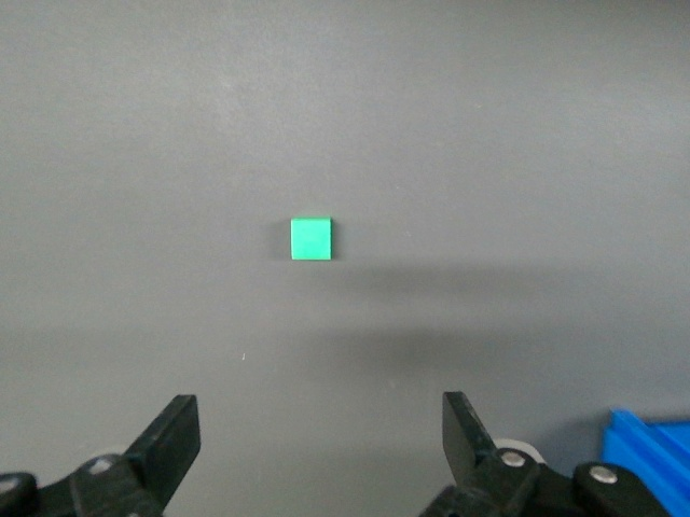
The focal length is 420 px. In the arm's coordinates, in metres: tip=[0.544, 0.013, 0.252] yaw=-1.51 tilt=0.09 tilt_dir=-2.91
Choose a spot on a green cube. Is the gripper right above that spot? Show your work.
Green cube: pixel (309, 239)
Going straight down, the gripper lands at: (333, 280)
Error right in the image ≈ -0.020 m
Error up in the image ≈ 0.045 m
Image right, in the arm's axes = (cos(yaw), sin(yaw)) = (cos(-1.51), sin(-1.51)) = (0.061, -0.998)
Image up, in the arm's axes = (-sin(yaw), cos(yaw)) = (0.998, 0.061)
Move = error right × image right + error up × image up = -0.020 × (0.061, -0.998) + 0.045 × (0.998, 0.061) = (0.044, 0.023) m
New position = tip + move = (0.544, 0.013) + (0.044, 0.023) = (0.588, 0.036) m
Length of the move = √(0.044² + 0.023²) = 0.050 m
Lined up (within 0.02 m)? 0.050 ≥ 0.02, so no
